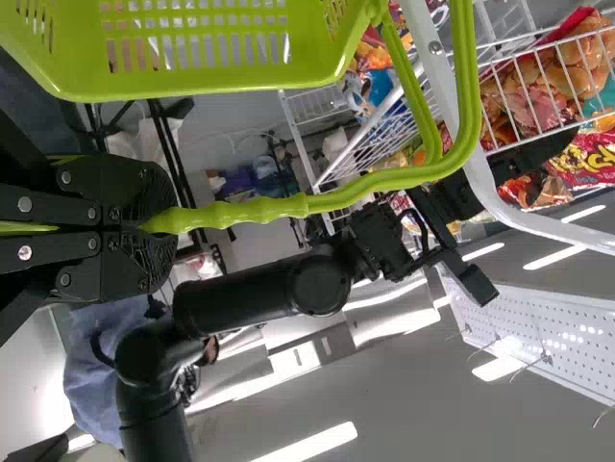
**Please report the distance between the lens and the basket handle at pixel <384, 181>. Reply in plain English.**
The range from the camera to the basket handle at pixel <384, 181> is 187 mm.

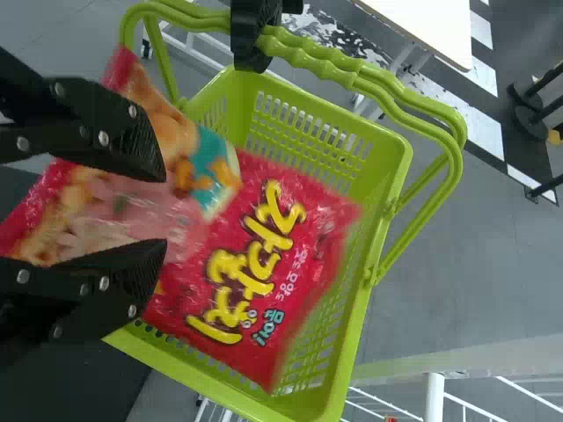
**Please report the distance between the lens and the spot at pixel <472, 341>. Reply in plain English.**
The range from the camera to the spot at pixel <472, 341> is 1433 mm.

